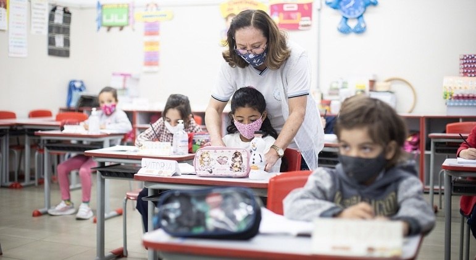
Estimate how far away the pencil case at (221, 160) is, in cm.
235.9
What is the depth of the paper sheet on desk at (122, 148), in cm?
377.5
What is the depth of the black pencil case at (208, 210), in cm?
128.5
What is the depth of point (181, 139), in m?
3.463
